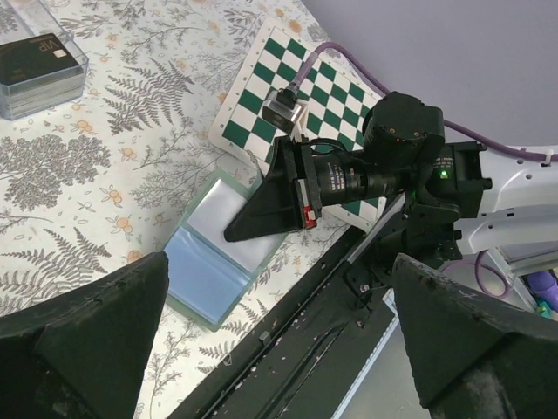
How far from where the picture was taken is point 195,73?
570 mm

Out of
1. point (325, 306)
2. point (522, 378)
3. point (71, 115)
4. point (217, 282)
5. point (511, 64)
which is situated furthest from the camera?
point (511, 64)

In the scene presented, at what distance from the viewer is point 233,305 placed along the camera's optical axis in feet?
1.35

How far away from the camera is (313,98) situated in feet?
2.25

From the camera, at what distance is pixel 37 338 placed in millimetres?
71

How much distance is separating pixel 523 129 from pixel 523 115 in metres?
0.03

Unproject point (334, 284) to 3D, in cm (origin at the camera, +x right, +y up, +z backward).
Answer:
(8.2, -11.0, -55.2)

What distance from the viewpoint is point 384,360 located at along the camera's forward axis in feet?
1.79

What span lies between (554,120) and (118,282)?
30.63 inches

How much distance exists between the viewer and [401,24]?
72.0 cm

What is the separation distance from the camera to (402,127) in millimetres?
338

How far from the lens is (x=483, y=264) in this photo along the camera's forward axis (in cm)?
75.2

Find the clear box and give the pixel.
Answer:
(29,57)

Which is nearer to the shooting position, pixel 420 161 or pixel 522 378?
pixel 522 378

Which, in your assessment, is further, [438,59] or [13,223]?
[438,59]

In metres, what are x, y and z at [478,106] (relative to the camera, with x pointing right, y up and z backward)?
(0.382, 0.198, -0.712)

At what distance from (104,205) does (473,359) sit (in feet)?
1.40

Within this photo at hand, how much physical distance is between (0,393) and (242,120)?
1.792ft
